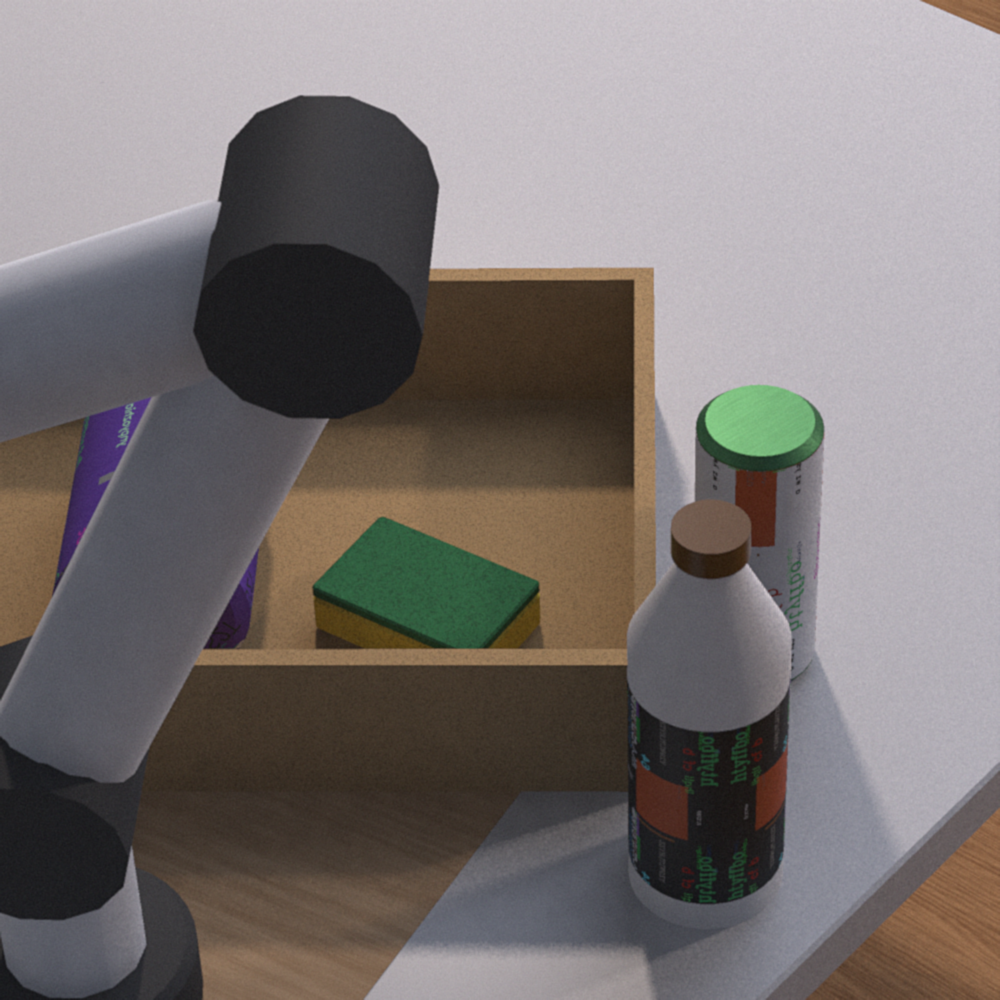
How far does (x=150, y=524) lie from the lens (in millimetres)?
1153

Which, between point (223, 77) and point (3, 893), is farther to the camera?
point (223, 77)

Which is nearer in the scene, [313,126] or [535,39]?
[313,126]

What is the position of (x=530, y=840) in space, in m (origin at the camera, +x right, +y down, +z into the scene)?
(0.013, 0.141, 1.418)

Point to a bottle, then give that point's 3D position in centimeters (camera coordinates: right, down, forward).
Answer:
(708, 729), at (7.9, 8.7, 130.3)

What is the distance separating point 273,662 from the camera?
4.571ft

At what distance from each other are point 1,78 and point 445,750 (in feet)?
1.920

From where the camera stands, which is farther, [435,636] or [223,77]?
[223,77]

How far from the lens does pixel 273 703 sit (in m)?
1.407

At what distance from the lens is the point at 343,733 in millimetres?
1418

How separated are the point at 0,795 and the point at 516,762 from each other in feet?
0.900

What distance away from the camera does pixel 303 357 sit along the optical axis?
3.543ft

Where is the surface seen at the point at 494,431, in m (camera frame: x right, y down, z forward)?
(-0.003, -0.032, 1.606)

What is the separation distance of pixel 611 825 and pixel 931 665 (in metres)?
0.168

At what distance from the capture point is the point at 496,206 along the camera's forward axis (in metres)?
1.741

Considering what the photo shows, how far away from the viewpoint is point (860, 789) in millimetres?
1434

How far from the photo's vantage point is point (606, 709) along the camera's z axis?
1.404 metres

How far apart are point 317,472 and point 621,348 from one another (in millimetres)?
153
